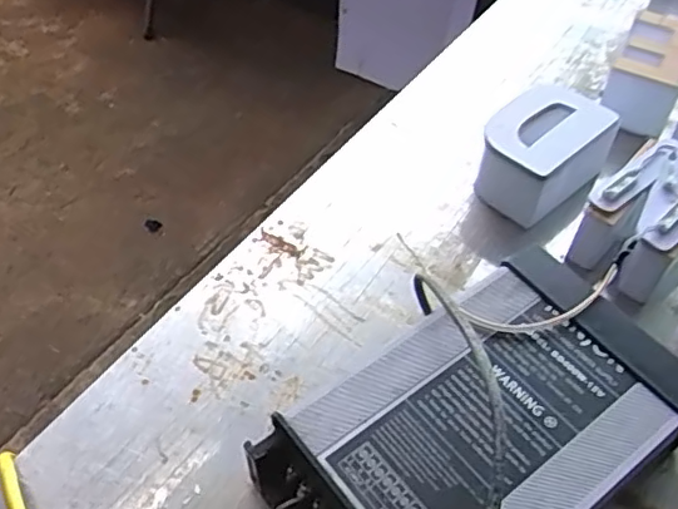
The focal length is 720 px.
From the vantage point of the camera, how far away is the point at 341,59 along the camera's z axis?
185.6cm

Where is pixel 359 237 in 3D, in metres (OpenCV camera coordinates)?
(0.012, -0.010, 0.430)

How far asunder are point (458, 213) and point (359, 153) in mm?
83

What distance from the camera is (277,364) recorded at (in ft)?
1.22

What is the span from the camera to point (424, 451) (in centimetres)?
29.4

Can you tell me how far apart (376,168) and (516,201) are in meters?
0.10

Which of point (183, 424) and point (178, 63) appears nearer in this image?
point (183, 424)

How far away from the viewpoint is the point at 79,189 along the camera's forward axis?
5.196 ft

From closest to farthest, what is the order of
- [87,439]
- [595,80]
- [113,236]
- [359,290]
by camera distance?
[87,439], [359,290], [595,80], [113,236]

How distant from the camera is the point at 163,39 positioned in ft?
6.58

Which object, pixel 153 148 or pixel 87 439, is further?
pixel 153 148

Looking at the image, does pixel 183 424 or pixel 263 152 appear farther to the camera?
pixel 263 152

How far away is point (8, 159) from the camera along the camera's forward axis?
161.3 centimetres

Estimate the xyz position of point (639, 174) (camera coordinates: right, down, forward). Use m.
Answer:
(0.170, -0.045, 0.405)

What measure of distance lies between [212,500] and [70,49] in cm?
186.2

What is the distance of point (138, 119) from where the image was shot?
1712 mm

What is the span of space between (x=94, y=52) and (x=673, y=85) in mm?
1747

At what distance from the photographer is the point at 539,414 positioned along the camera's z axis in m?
0.30

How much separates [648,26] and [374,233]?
257mm

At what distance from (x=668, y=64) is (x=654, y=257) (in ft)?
0.55

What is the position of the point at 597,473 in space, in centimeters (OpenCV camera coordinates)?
(10.4, 8.9, 29.0)

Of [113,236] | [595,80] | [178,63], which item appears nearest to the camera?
[595,80]

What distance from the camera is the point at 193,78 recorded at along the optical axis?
1.82m
